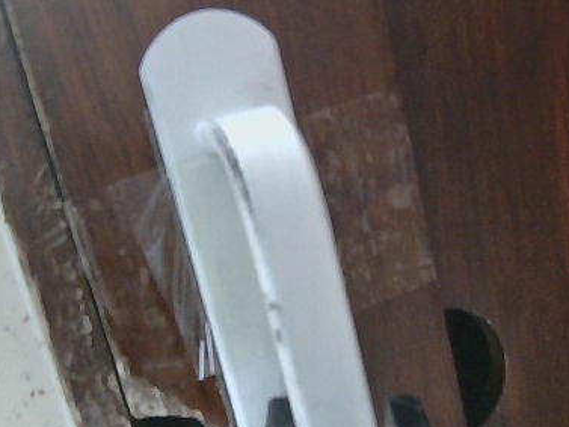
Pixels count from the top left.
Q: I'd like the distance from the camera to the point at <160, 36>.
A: 0.151 m
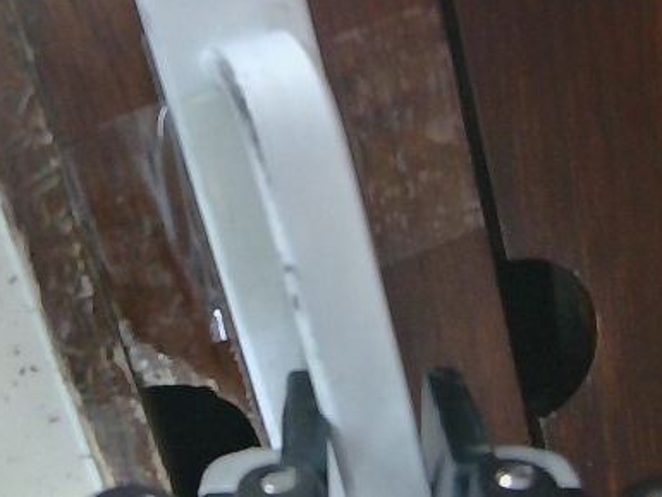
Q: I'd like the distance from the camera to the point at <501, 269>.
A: 0.173 m
